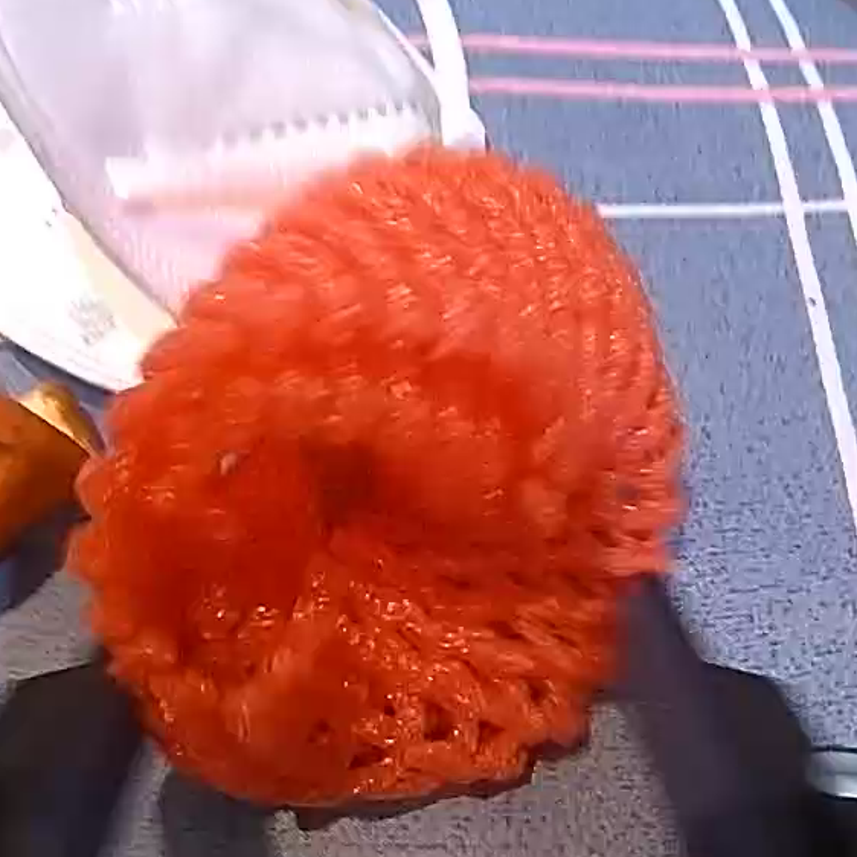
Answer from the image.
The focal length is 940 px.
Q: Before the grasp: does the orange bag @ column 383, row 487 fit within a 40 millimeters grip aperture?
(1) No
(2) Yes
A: 1
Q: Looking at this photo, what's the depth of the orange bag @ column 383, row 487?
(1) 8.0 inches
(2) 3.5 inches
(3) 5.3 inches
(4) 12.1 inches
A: 2
